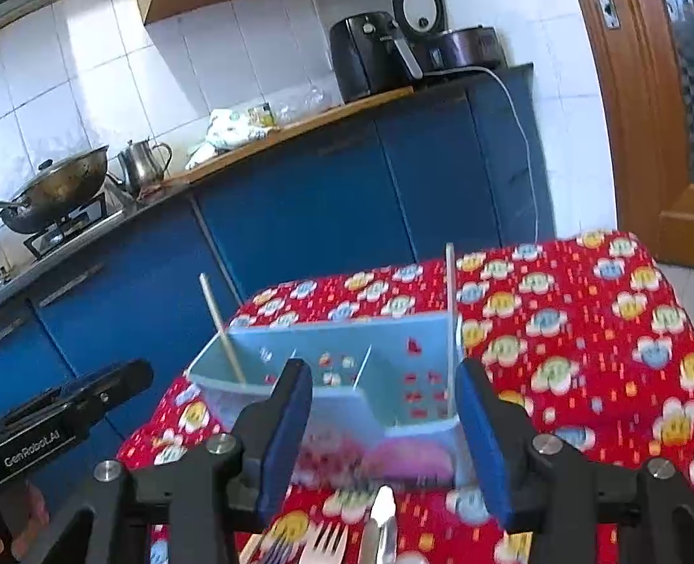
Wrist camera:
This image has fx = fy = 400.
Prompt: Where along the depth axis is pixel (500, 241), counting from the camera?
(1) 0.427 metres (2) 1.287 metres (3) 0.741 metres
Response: (2)

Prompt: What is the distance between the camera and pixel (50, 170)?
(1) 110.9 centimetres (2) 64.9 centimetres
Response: (2)

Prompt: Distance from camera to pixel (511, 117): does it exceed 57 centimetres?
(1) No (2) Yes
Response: (2)

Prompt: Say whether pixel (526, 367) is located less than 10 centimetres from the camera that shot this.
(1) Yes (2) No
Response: (2)

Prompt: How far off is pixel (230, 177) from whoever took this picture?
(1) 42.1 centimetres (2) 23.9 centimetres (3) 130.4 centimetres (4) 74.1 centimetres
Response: (4)

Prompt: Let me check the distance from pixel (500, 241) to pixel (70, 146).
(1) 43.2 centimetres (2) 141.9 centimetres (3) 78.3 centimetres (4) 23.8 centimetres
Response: (2)

